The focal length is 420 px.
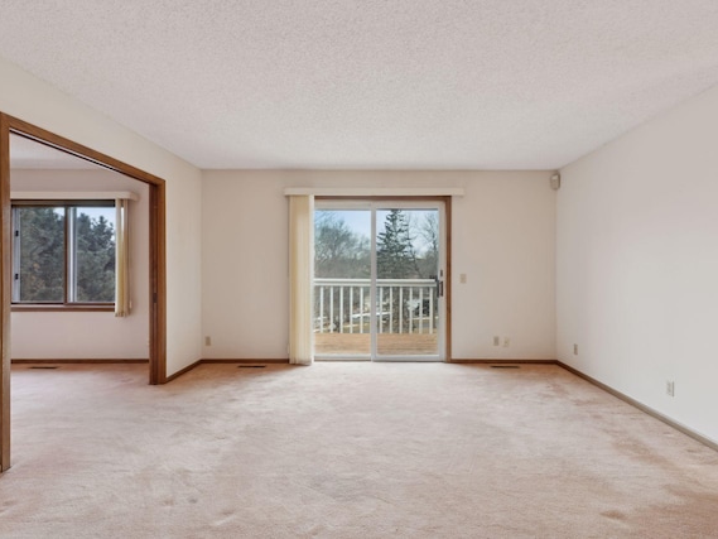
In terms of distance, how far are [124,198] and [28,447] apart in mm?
2998

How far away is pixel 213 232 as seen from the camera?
5014mm

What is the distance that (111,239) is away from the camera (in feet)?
17.3

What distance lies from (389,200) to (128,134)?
8.78 ft

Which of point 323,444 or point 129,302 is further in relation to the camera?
point 129,302

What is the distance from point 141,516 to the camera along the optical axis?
1.95 m

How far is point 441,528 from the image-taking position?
181 centimetres

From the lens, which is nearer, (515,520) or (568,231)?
(515,520)

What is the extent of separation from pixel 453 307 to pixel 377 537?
11.0 ft

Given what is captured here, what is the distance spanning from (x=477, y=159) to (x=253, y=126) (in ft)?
7.58

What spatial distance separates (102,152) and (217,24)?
1789 mm

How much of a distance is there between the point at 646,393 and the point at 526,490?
5.87ft

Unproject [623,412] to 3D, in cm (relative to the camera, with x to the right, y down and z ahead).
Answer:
(209, 112, 321)

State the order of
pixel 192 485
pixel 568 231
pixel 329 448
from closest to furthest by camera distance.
pixel 192 485
pixel 329 448
pixel 568 231

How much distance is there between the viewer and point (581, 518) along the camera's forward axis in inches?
73.1

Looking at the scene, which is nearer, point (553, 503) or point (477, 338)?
point (553, 503)

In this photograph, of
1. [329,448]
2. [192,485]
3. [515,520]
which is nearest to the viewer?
[515,520]

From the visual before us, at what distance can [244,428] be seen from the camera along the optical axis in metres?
2.98

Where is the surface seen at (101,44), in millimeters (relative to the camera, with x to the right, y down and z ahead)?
(-1323, -1158, 2216)

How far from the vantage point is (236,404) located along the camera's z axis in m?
3.51

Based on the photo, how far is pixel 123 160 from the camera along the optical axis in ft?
11.5

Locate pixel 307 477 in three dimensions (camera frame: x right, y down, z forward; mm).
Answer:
(-276, 1123, 2271)

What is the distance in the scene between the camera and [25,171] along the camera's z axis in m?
5.12
